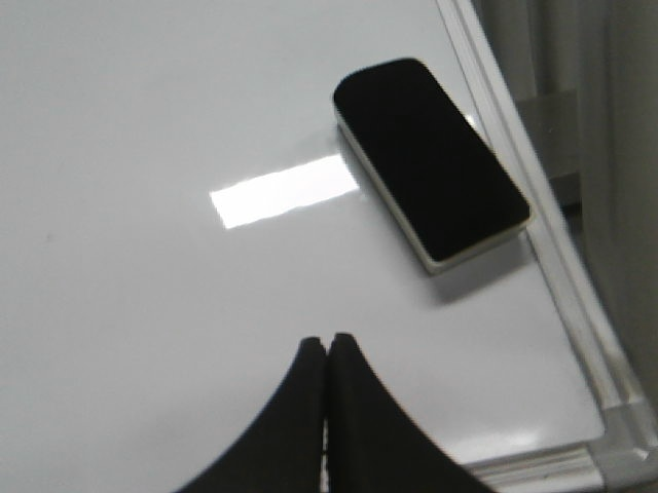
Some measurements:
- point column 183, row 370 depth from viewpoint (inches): 9.5
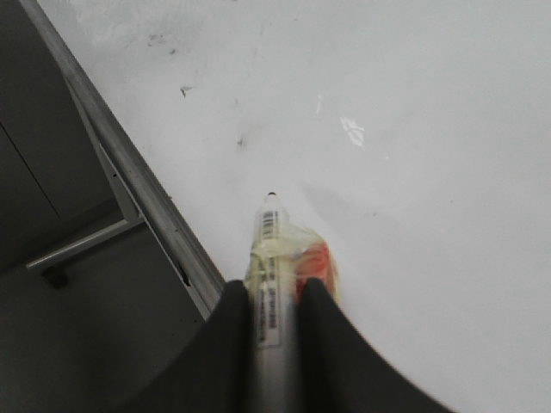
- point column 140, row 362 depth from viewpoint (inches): 44.2
